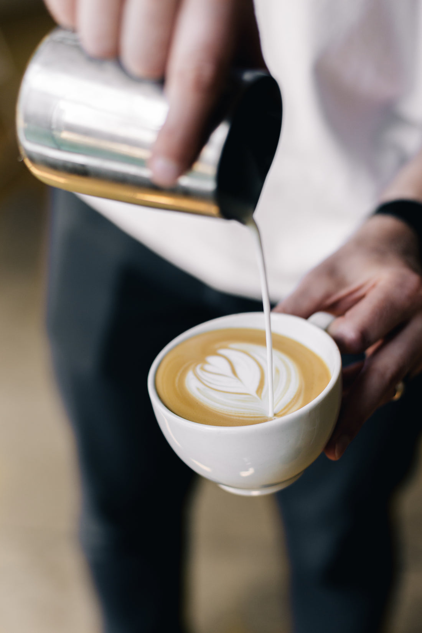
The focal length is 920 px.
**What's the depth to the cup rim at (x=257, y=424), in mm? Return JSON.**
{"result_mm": 433}

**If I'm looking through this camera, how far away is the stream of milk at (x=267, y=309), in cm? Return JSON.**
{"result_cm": 47.5}

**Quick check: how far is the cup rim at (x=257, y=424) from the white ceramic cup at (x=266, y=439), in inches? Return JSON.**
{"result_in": 0.3}

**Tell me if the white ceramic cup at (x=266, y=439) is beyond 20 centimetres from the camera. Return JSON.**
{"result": true}

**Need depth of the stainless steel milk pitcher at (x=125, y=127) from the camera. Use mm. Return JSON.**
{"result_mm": 397}

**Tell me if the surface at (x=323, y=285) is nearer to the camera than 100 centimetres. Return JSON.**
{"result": true}

